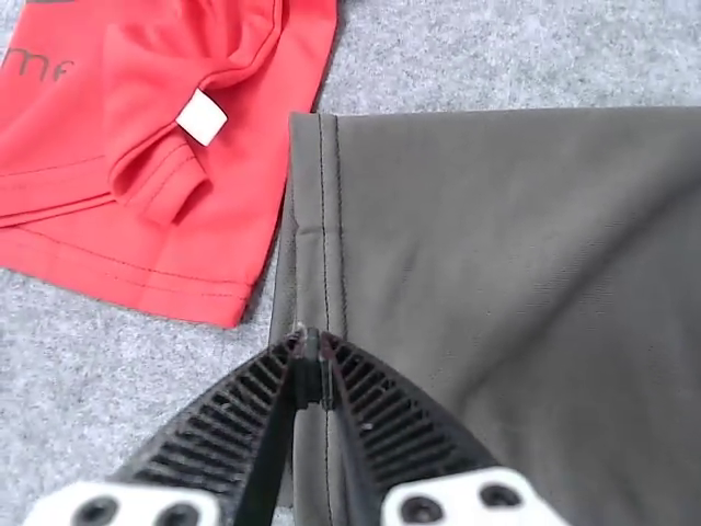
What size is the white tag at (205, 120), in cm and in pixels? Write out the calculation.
Real size ≈ 1.6 cm
Edges: (185, 105), (218, 130)
Apparent size = √((218 − 185)² + (130 − 105)²) = 41 px
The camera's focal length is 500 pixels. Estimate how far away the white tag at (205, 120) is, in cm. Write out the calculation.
Depth = focal length × real size ÷ apparent size = 500 × 1.6 ÷ 41 = 19.5 cm
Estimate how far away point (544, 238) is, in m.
0.181
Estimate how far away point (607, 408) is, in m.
0.172
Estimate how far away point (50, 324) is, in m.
0.209
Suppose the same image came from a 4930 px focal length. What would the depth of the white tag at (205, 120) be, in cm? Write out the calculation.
Depth = focal length × real size ÷ apparent size = 4930 × 1.6 ÷ 41 = 192.4 cm
